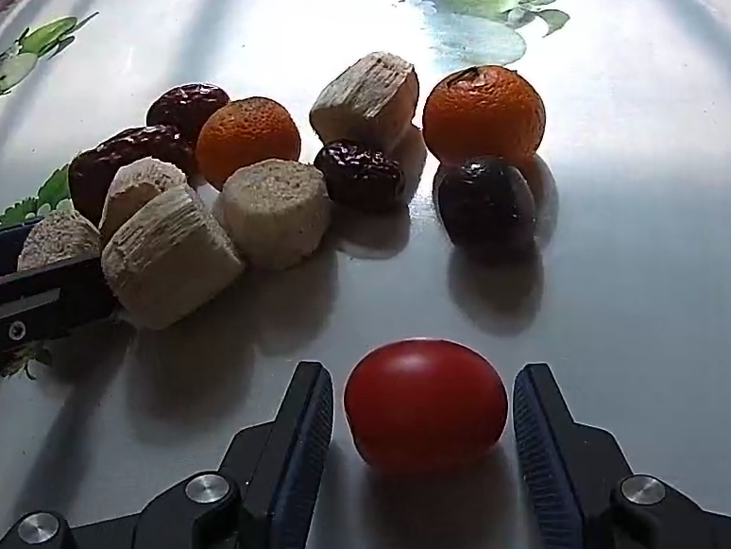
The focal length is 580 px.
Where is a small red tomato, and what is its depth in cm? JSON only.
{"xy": [424, 404], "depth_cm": 10.3}
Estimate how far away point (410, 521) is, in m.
0.112
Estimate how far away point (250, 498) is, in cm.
7.5
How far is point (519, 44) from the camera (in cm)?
21.7
